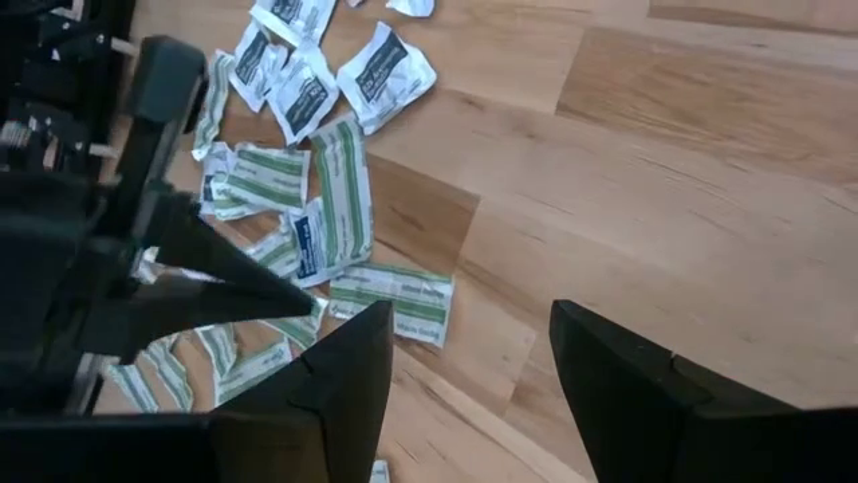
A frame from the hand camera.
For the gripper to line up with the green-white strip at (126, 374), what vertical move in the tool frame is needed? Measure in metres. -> 0.199 m down
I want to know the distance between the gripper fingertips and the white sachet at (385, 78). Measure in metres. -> around 0.170 m
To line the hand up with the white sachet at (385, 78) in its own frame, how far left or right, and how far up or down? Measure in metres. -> 0.038 m left, 0.056 m up
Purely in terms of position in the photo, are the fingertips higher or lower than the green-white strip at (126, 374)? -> higher
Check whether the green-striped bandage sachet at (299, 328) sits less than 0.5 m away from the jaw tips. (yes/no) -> yes
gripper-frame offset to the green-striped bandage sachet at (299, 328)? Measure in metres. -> 0.095 m left, 0.087 m down, 0.134 m forward
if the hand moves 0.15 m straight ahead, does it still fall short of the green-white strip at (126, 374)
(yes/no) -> yes
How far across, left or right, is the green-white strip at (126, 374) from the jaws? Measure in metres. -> 0.298 m left
